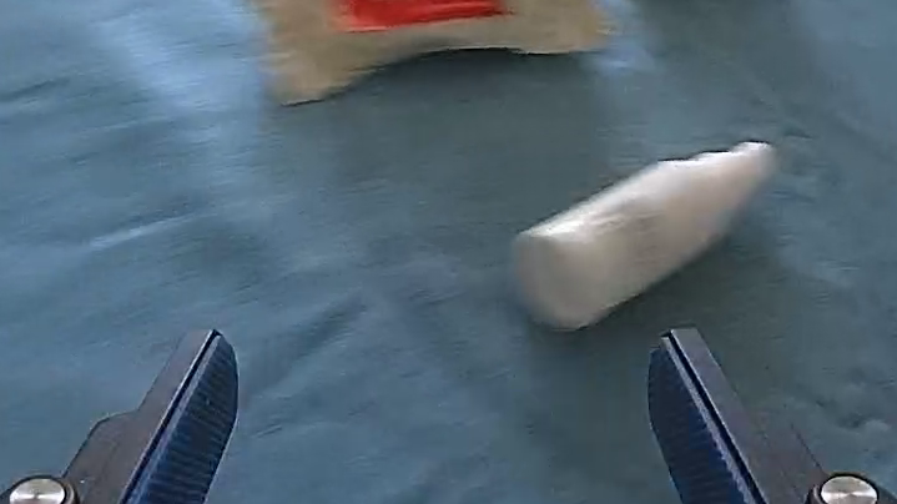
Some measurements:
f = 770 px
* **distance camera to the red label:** 27.1 centimetres
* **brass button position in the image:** Not found
